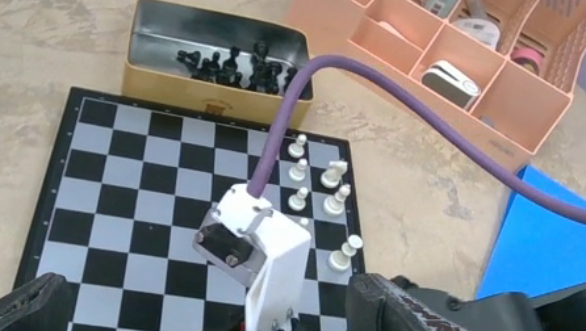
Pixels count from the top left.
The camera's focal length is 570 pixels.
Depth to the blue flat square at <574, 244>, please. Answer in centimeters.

The blue flat square at <574, 244> sits about 62.1 centimeters away.

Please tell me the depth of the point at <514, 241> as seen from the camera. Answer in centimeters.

About 60.1 centimeters from the camera.

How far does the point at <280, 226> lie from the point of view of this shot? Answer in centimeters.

Its depth is about 27.8 centimeters.

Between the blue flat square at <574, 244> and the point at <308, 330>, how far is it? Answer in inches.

About 13.3 inches.

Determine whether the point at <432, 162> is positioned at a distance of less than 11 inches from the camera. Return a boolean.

False

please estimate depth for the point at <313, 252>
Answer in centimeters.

That's 49.5 centimeters.

